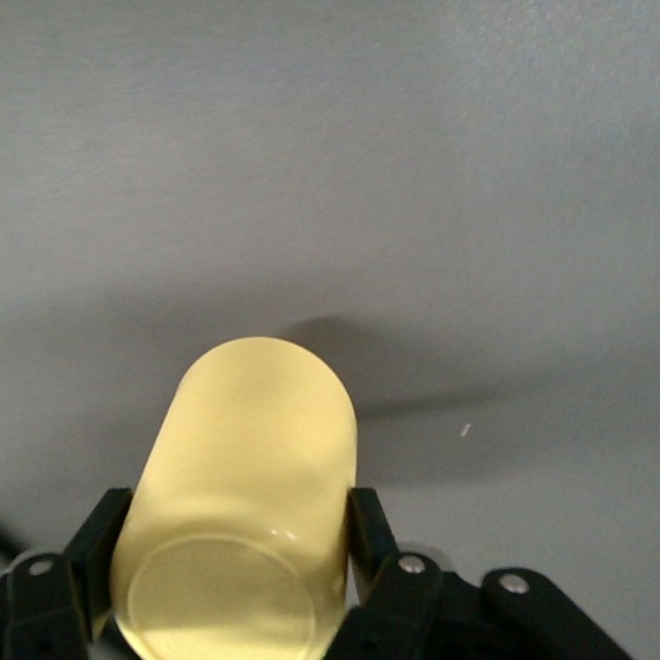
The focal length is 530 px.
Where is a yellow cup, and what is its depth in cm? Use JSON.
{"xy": [228, 564], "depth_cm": 11.6}
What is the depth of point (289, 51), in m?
0.19
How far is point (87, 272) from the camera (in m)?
0.23
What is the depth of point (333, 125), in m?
0.20
